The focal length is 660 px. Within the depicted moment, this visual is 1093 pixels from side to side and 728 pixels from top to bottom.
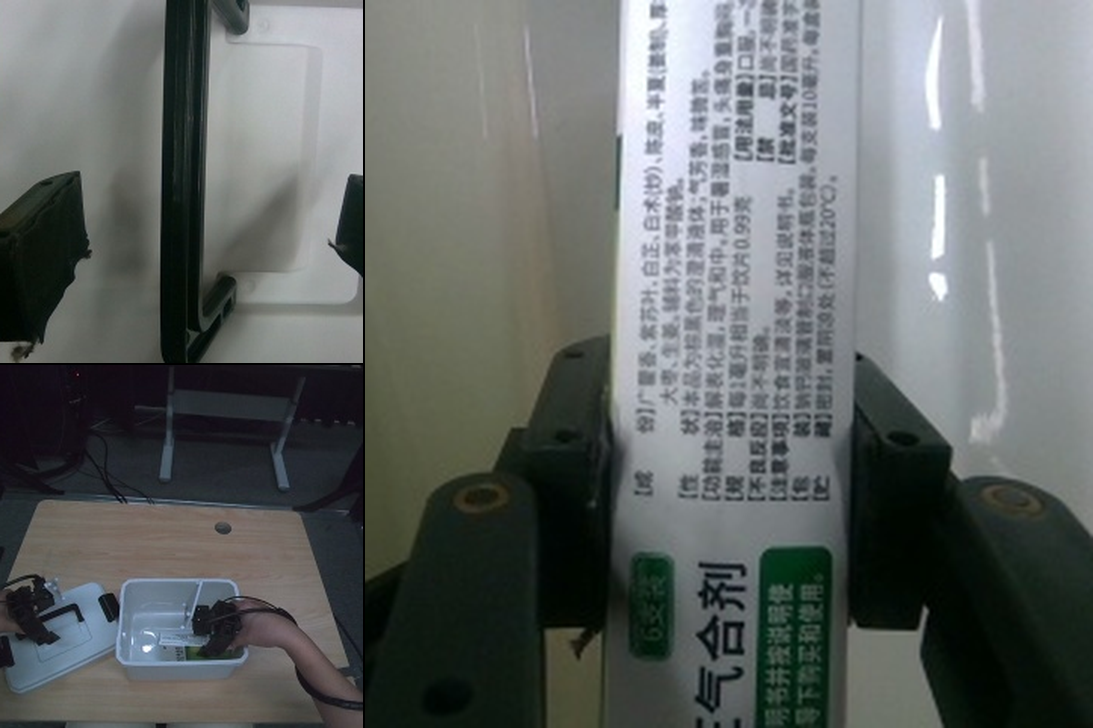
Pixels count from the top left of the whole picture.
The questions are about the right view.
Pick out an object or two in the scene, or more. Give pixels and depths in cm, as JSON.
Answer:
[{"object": "narrow white box", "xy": [740, 286], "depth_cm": 8.0}]

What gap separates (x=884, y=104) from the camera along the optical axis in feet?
0.59

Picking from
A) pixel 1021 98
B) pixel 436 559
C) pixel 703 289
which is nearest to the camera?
pixel 436 559

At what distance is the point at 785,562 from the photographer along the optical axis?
8.0 centimetres

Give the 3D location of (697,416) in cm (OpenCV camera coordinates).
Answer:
(-0.4, 0.6, 7.9)

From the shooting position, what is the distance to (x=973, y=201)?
0.607 ft

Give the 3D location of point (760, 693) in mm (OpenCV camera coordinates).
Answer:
(4, 39, 80)

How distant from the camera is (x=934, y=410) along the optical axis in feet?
0.62

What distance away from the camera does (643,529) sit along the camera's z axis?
0.08 meters

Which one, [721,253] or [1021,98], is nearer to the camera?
[721,253]

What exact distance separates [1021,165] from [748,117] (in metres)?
0.13

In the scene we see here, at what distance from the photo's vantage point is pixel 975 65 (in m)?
0.18

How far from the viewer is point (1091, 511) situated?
19.6cm

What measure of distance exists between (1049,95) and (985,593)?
161 mm

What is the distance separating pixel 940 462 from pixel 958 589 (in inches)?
0.58

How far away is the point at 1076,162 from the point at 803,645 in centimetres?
15.9

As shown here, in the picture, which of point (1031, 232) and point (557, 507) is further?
point (1031, 232)

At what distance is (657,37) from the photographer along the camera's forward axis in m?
0.08
